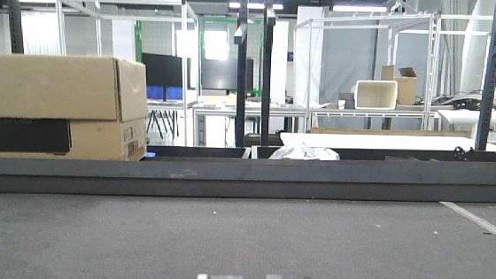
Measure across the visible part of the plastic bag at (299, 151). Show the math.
Actual size ≈ 24.2 cm
Edges: (276, 151), (336, 152)
Size in the image = √((336 - 276)² + (152 - 151)²) = 60 px
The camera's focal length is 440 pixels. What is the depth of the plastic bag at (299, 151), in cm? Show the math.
Depth = focal length · actual size / size in the image = 440 · 24.2 / 60 = 177.5 cm
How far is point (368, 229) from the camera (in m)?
0.755
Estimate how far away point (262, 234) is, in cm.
72.6
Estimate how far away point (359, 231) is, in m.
0.744
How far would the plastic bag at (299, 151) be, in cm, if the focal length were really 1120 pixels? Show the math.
Depth = focal length · actual size / size in the image = 1120 · 24.2 / 60 = 451.7 cm
